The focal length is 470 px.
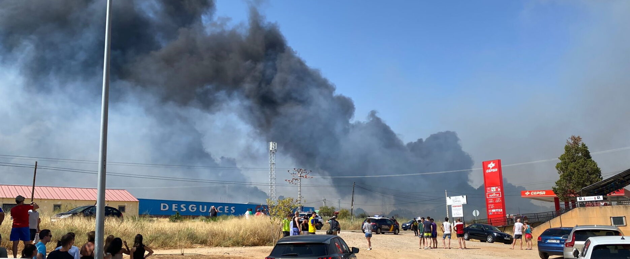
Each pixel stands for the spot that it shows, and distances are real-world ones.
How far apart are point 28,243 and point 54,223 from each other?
31.5 ft

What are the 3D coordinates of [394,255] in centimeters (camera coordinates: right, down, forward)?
(348, 557, 2064)

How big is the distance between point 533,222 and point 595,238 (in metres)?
36.0

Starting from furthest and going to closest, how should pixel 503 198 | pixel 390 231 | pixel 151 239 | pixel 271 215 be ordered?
pixel 503 198, pixel 390 231, pixel 271 215, pixel 151 239

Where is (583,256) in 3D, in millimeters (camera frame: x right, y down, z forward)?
(5537, 2624, 9680)

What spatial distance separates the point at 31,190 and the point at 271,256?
47015 mm

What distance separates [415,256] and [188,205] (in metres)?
41.6

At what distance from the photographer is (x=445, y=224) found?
2509 cm

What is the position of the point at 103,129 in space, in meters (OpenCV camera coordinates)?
(-4.16, 0.00, 9.25)

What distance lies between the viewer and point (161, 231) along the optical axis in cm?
2114

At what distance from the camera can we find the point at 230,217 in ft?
103

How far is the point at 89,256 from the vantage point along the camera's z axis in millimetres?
8375

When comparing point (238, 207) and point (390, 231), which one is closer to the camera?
point (390, 231)

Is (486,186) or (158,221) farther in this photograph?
(486,186)

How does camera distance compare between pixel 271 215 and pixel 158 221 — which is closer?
pixel 271 215

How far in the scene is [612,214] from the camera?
3425cm

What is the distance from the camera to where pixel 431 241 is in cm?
2620

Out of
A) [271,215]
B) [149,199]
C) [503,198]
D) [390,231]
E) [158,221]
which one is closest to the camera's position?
[271,215]

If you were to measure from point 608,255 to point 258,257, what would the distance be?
1184 cm

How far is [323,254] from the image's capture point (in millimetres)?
9617

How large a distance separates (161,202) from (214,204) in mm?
7268

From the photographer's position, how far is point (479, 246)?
27.5 meters

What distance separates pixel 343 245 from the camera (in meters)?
11.2
